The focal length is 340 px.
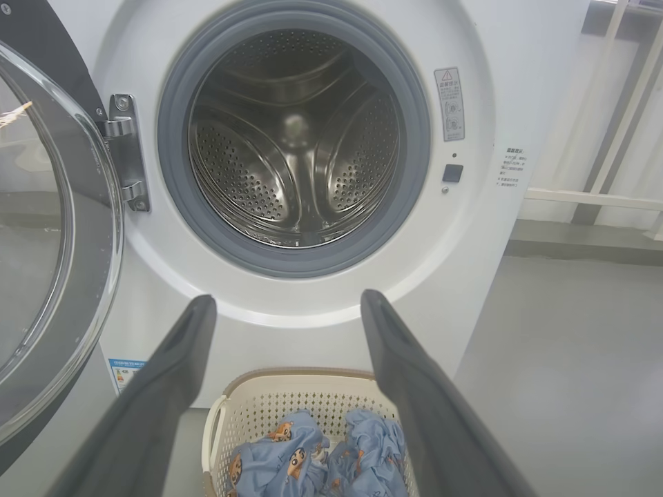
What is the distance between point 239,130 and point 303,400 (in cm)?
43.9

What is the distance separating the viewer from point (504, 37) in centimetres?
38.3

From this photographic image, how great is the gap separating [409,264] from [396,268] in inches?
0.71

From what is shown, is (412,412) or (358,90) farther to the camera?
(358,90)

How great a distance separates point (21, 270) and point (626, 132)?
189.9cm

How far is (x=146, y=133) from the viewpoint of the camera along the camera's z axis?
0.399 meters

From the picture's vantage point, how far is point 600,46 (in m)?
1.309

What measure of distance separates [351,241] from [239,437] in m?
0.367

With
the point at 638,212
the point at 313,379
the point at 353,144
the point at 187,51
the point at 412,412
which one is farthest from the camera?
the point at 638,212

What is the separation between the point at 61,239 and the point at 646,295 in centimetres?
167.0

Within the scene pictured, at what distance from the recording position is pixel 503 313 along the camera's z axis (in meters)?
1.046

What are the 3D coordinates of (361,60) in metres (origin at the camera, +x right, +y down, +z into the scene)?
(0.033, -0.212, 0.397)

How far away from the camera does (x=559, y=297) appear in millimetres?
1173

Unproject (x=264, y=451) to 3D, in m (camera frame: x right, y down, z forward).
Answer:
(-0.095, 0.290, 0.461)

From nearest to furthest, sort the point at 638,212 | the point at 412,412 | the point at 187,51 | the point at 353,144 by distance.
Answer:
the point at 412,412 → the point at 187,51 → the point at 353,144 → the point at 638,212

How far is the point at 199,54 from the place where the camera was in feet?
1.216

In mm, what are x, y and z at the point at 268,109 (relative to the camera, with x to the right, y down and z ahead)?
(-78, -172, 423)

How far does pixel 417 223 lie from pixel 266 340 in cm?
28.8

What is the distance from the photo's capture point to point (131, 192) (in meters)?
0.402

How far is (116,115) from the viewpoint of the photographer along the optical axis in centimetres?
38.1

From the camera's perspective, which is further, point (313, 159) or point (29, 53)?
point (313, 159)

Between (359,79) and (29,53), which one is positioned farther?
(359,79)

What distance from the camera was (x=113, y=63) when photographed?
36.2 cm
